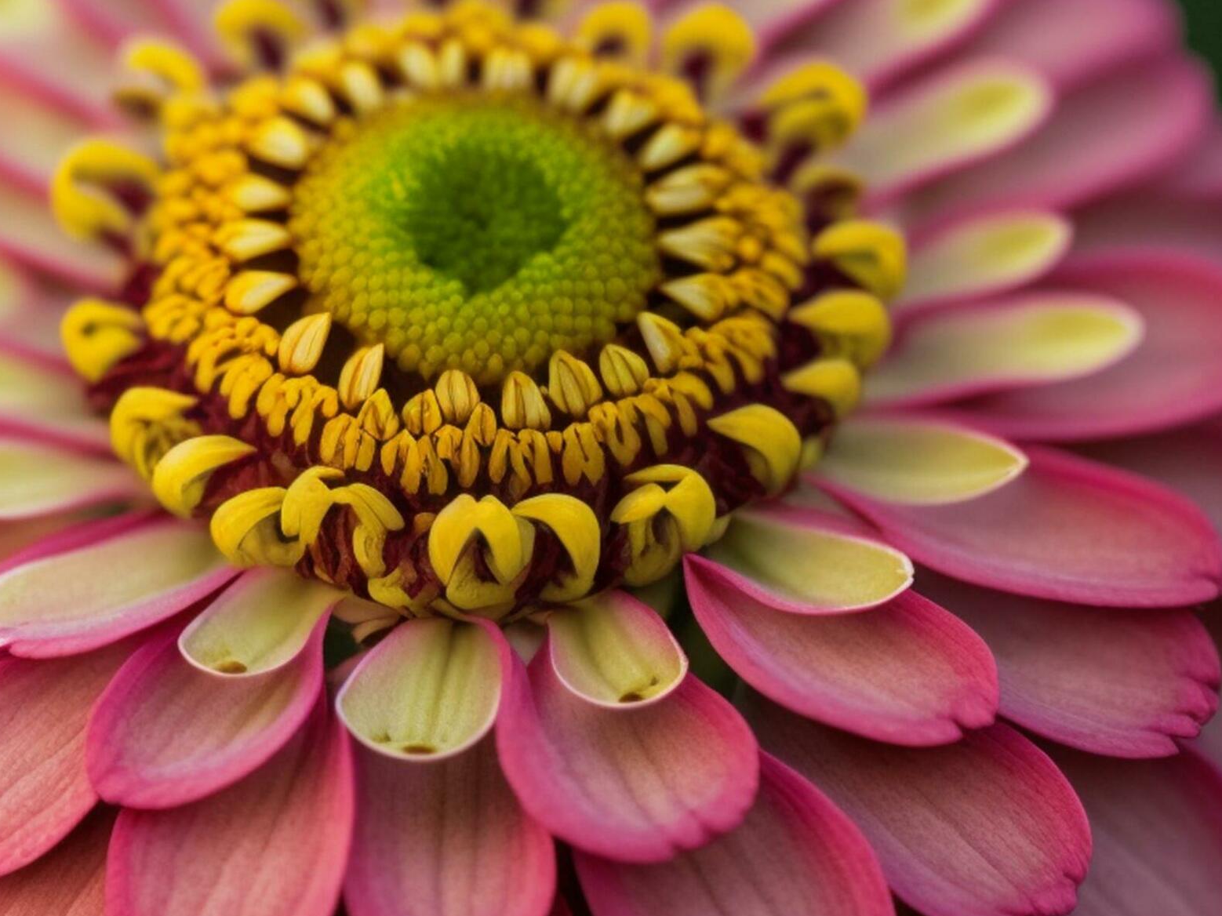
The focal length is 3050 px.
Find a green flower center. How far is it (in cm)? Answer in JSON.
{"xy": [475, 234], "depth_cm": 10.3}
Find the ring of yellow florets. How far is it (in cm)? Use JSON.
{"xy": [470, 287], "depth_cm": 10.2}
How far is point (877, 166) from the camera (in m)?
0.114
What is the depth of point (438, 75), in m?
0.110
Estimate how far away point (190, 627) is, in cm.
9.6
